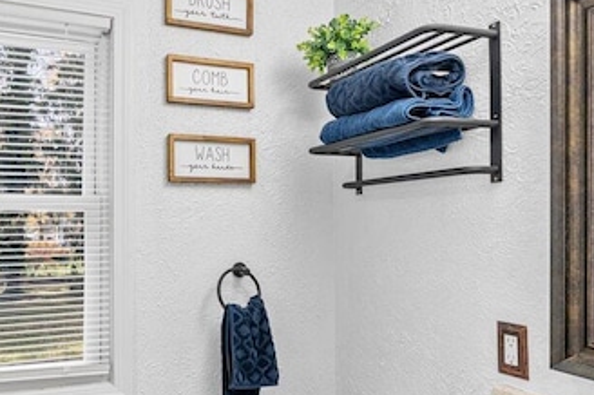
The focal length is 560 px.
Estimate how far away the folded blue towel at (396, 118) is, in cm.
138.0
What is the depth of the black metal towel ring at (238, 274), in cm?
188.3
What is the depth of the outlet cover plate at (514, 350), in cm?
133.3
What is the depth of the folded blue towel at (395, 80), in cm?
134.1
